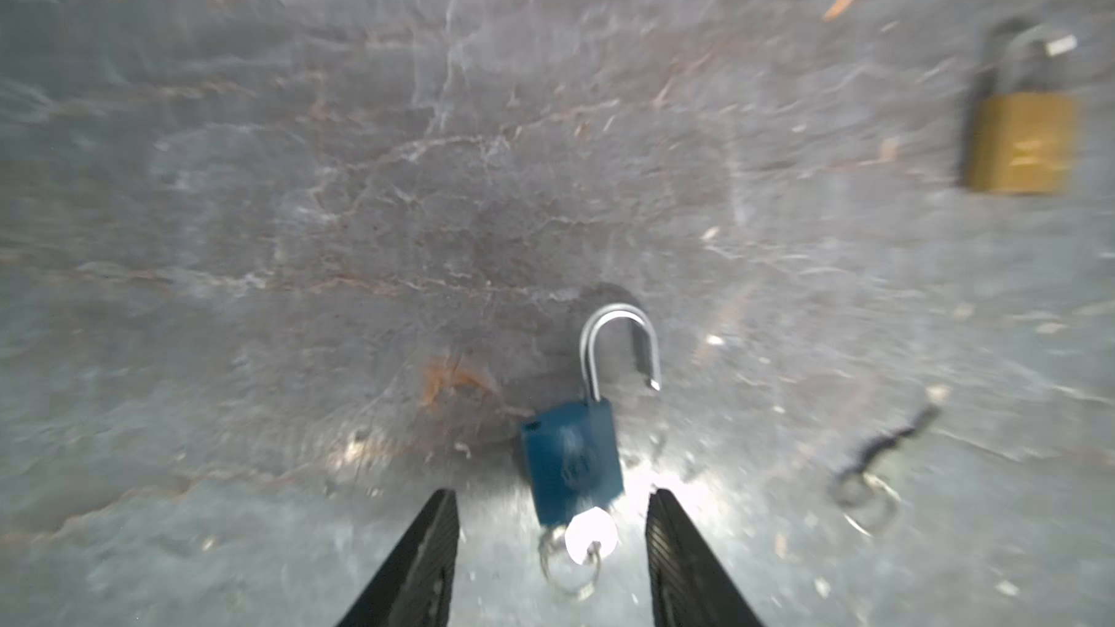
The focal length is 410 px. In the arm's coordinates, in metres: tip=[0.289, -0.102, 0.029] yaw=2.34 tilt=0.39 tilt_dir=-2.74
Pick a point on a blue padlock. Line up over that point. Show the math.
Blue padlock: pixel (570, 461)
Where the gripper would land: (538, 492)
Offset right in the picture ≈ 0.008 m
Offset up in the picture ≈ 0.007 m
Picture right, in the arm's axes = (cos(yaw), sin(yaw)) = (cos(2.34), sin(2.34)) = (-0.696, 0.718)
Picture up, in the arm's axes = (-sin(yaw), cos(yaw)) = (-0.718, -0.696)
Move = offset right × picture right + offset up × picture up = 0.008 × (-0.696, 0.718) + 0.007 × (-0.718, -0.696) = (-0.011, 0.001) m
Target = tip + move = (0.289, -0.102) + (-0.011, 0.001) = (0.278, -0.101) m
Length of the move = √((-0.011)² + 0.001²) = 0.011 m
Already lined up (within 0.02 m)? 0.011 < 0.02, so yes
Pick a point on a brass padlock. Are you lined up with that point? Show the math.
Brass padlock: pixel (1021, 141)
Where the gripper would land: (538, 492)
Offset right in the picture ≈ 0.132 m
Offset up in the picture ≈ 0.083 m
Picture right, in the arm's axes = (cos(yaw), sin(yaw)) = (cos(2.34), sin(2.34)) = (-0.696, 0.718)
Picture up, in the arm's axes = (-sin(yaw), cos(yaw)) = (-0.718, -0.696)
Move = offset right × picture right + offset up × picture up = 0.132 × (-0.696, 0.718) + 0.083 × (-0.718, -0.696) = (-0.151, 0.037) m
Target = tip + move = (0.289, -0.102) + (-0.151, 0.037) = (0.138, -0.065) m
Length of the move = √((-0.151)² + 0.037²) = 0.155 m
Lined up (within 0.02 m)? 0.155 ≥ 0.02, so no
